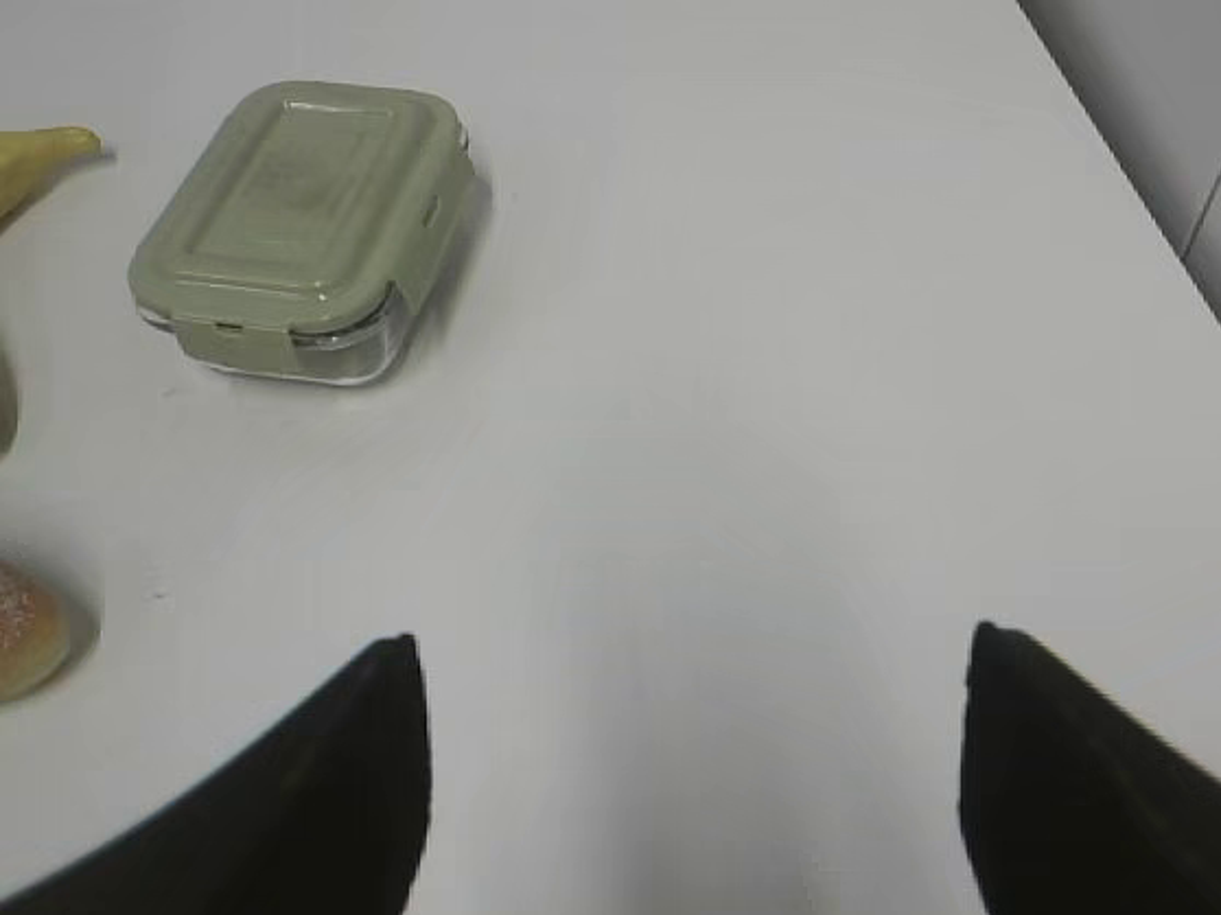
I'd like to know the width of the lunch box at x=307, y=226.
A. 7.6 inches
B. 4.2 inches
B
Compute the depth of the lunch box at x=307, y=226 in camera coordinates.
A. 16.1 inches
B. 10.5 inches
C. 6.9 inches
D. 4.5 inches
A
